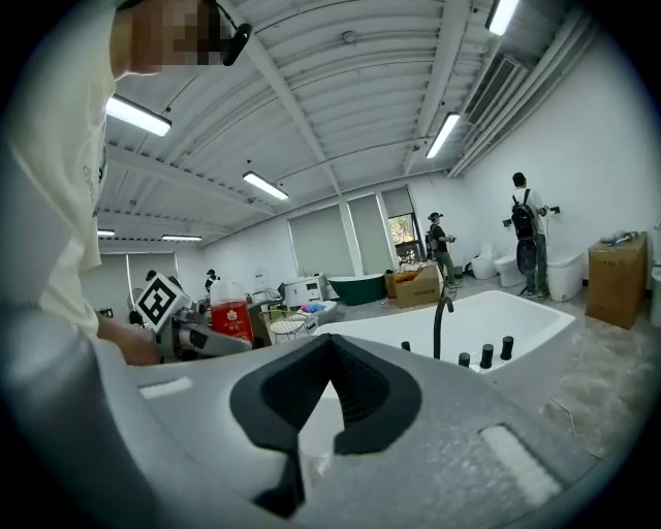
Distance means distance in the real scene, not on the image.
what is distance between the spot at pixel column 342, row 211 and the spot at pixel column 476, row 239 3.39 meters.
The spot at pixel column 190, row 195 and the spot at pixel column 328, row 303: distance? 3.33 meters.
Depth to the spot at pixel column 239, row 240, please. 4.49 meters.
Straight-line distance, the spot at pixel column 426, row 205 to the spot at pixel column 239, row 240? 5.34 meters.
If you measured from the camera, would the spot at pixel column 342, row 211 or the spot at pixel column 328, row 303 be closer? The spot at pixel column 328, row 303.
Which one is less deep in the scene, the spot at pixel column 190, row 195 or the spot at pixel column 350, row 181? The spot at pixel column 190, row 195.
What distance is the spot at pixel column 476, row 239 from the camera at? 2.92 meters.
